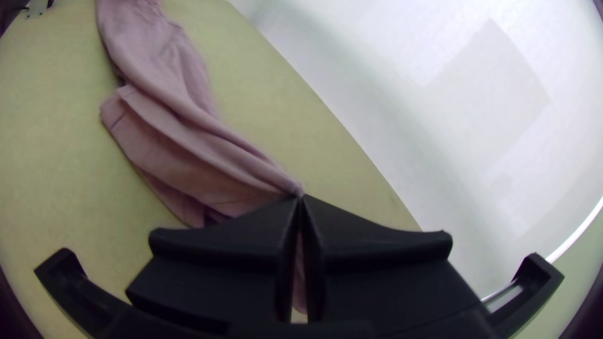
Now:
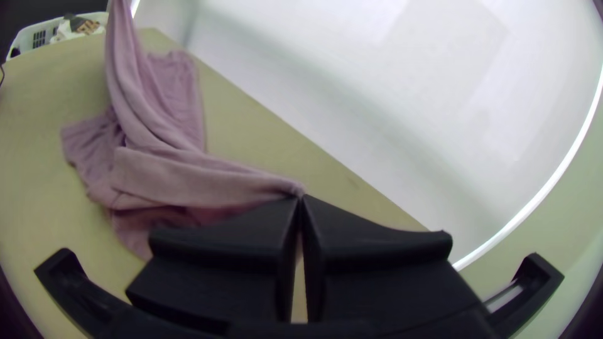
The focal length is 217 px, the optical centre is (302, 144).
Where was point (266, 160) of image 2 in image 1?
[323, 153]
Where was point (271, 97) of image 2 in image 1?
[330, 99]
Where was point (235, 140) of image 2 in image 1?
[297, 125]
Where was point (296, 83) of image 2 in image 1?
[359, 92]
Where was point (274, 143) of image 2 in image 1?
[332, 140]
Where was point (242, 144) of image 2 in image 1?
[303, 130]
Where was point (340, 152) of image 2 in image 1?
[383, 171]
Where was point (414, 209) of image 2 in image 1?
hidden
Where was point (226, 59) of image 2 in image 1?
[294, 51]
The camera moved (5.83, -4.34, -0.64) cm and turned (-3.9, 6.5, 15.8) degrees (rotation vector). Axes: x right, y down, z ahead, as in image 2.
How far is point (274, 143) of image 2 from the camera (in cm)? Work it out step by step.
Match in image 1: (332, 140)
Lens distortion: small
Without the rotation = (332, 140) rotated by (3.9, -6.5, -15.8) degrees = (303, 121)
Disparity in x = 303 − 274 = 29 px
Pixels from centre = 303 − 302 = 1 px
Depth = (focal length × move right − pixels from centre × move ahead) / disparity = (217 × 5.83 − 1 × (-0.64)) / 29 = (1265.11 − (-0.64)) / 29 = 1265.75 / 29 = 43.6 cm
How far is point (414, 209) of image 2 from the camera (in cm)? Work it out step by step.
Match in image 1: hidden, so can't triangulate
Depth ≈ 56.1 cm
